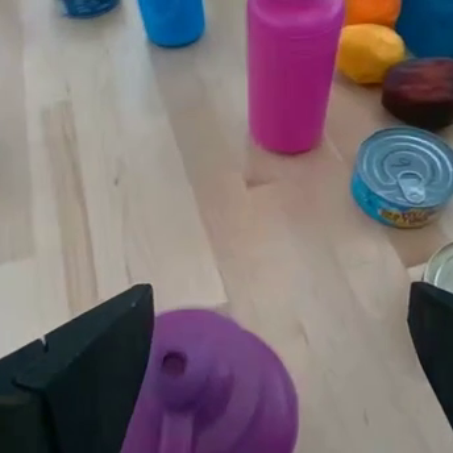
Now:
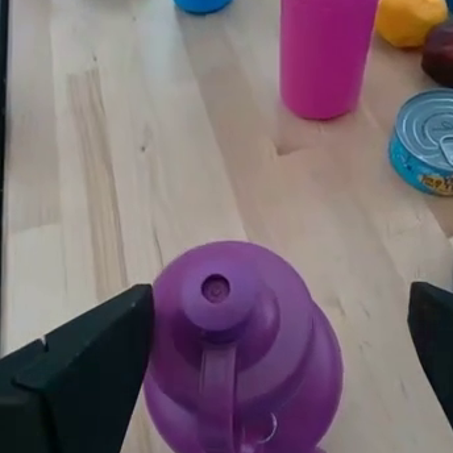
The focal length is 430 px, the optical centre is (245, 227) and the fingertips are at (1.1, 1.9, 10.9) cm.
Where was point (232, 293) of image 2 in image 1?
[188, 368]
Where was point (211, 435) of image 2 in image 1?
out of view
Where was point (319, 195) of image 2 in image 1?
[286, 228]
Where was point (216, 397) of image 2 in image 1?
out of view
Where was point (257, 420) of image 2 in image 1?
out of view
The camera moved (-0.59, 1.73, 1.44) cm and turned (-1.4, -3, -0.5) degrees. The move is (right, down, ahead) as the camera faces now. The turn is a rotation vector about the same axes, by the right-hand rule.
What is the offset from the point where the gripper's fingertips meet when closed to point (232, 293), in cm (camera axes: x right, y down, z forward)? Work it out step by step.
In image 1: (188, 368)
Lens distortion: small
Without the rotation = (188, 368) rotated by (1.4, 3, 0.5) degrees = (210, 355)
Shift in y = 355 - 293 = 62 px
Pixels from centre = 355 - 227 = 128 px
Depth = (focal length * move down - pixels from centre * move ahead) / shift = (430 * 1.73 - 128 * 1.44) / 62 = (743.9 - 184.32) / 62 = 559.58 / 62 = 9.0 cm
Right of the camera = (x - centre x) * depth / focal length = (232 - 245) * 9.0 / 430 = -0.3 cm
Down from the camera = (y - centre y) * depth / focal length = (293 - 227) * 9.0 / 430 = 1.4 cm
From the fingertips = (right, down, depth) - fingertips = (-0.3, 1.4, 9.0) - (1.1, 1.9, 10.9) = (-1.4, -0.5, -1.9) cm
Between the fingers? maybe
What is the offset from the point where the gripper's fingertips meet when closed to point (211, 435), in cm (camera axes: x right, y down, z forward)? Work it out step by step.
In image 1: out of view, so can't triangulate
Estimated depth ~ 9.6 cm
Right of the camera = (x - centre x) * depth / focal length = (211 - 245) * 9.6 / 430 = -0.8 cm
Down from the camera = (y - centre y) * depth / focal length = (435 - 227) * 9.6 / 430 = 4.6 cm
From the fingertips = (right, down, depth) - fingertips = (-0.8, 4.6, 9.6) - (1.1, 1.9, 10.9) = (-1.9, 2.7, -1.3) cm
Between the fingers? no
